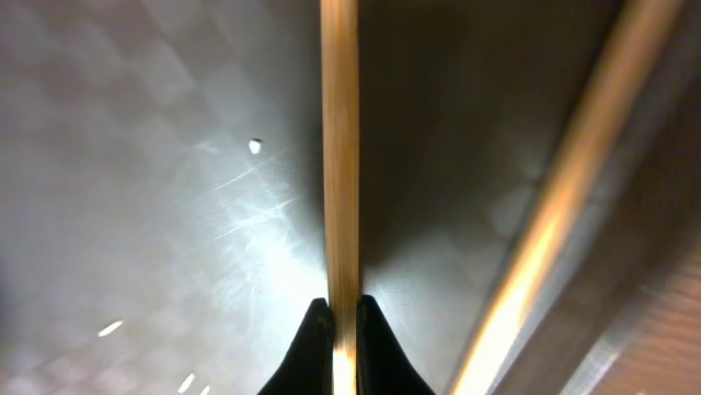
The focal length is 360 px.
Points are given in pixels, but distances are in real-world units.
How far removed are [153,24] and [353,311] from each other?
88mm

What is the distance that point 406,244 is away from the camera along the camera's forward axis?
0.102 meters

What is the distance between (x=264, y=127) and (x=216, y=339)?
0.249 feet

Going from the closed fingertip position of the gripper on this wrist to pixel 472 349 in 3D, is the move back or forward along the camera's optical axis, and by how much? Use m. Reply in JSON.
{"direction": "forward", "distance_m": 0.020}

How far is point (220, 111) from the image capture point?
9.1cm

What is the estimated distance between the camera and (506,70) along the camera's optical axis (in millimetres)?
83

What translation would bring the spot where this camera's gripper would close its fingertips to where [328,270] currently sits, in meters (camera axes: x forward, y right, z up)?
(0.005, -0.005, 0.014)

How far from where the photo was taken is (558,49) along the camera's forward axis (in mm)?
81

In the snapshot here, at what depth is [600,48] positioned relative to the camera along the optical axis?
80 mm

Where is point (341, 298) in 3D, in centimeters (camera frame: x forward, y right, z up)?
(9.8, -0.2, -2.8)

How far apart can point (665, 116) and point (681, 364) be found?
0.086 m

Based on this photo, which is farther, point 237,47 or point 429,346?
point 429,346

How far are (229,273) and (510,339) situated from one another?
92 mm

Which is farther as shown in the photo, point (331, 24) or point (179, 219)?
point (179, 219)

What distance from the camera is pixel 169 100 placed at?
0.091m

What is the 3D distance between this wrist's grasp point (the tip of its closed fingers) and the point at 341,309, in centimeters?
0.5

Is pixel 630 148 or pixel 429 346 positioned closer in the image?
pixel 630 148

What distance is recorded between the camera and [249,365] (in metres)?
0.124

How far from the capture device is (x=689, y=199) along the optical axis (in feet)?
0.305

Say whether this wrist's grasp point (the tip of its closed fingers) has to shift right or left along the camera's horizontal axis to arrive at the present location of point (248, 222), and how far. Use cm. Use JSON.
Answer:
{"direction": "left", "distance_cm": 2.8}

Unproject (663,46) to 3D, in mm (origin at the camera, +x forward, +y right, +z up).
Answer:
(78, 70, 33)

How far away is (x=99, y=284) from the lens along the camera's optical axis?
115 millimetres

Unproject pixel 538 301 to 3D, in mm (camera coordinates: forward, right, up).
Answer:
(107, 58, -32)

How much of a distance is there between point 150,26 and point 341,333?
0.091 m

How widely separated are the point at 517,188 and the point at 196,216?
0.090m
